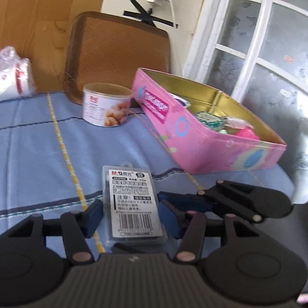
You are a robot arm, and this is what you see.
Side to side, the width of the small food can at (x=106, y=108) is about 81 mm.
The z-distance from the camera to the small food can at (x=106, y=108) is 267 mm.
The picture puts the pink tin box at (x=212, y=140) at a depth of 207 mm.
